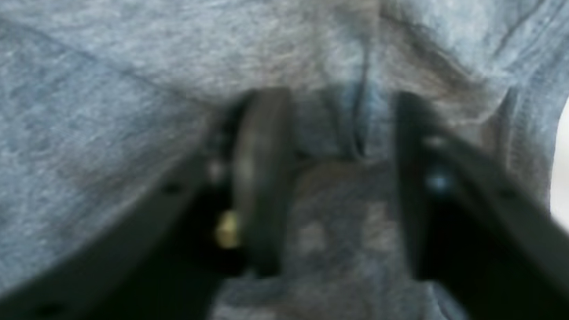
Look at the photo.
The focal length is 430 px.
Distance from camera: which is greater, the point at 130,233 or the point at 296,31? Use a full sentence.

Of the point at 130,233 and the point at 296,31, the more remote from the camera is the point at 296,31.

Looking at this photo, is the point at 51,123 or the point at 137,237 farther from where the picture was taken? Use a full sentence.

Between the point at 51,123 and the point at 137,237, the object deeper in the scene is the point at 51,123.

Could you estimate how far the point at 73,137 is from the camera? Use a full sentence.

The z-distance from the camera to the point at 73,137 is 15.0 cm.

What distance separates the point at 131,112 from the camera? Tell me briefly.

The point at 131,112 sits 14.6 cm from the camera.

